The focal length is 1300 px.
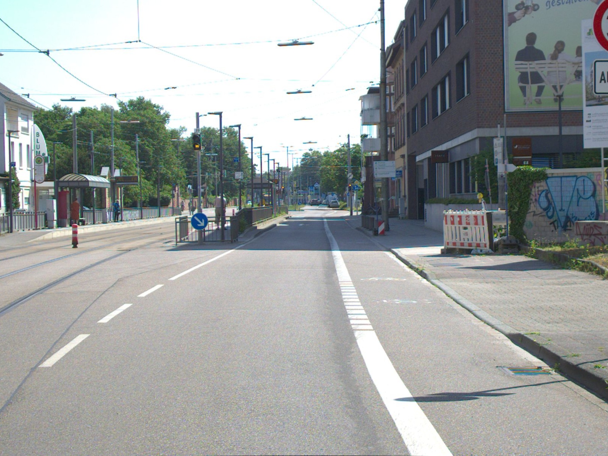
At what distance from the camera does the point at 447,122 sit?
6618 cm

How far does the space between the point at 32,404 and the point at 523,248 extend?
2406 cm

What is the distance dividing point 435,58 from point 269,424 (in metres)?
69.0

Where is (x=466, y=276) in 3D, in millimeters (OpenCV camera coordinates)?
(3193, 942, 25677)

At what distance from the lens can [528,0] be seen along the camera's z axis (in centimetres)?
4984

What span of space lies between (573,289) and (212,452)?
14.3 m

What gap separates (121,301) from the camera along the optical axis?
65.2ft

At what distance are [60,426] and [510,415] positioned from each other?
3.27 m

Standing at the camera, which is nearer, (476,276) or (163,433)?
(163,433)

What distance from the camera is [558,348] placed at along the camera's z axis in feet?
42.8

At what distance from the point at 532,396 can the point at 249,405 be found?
240 cm

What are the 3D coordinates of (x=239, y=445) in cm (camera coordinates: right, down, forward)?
(-41, 138, 833)

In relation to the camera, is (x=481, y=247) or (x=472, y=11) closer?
(x=481, y=247)

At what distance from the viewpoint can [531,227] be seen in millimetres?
33932

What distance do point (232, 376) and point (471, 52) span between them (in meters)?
45.5

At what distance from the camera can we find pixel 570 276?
23.9 m

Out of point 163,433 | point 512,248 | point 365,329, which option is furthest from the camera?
point 512,248

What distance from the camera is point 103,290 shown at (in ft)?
73.7

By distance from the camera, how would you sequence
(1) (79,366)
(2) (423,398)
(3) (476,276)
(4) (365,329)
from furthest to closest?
(3) (476,276) → (4) (365,329) → (1) (79,366) → (2) (423,398)

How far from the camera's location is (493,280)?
24458mm

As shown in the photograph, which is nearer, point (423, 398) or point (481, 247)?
point (423, 398)

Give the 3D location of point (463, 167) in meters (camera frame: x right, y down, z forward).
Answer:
(7.51, -2.82, 61.55)

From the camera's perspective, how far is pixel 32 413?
958 cm
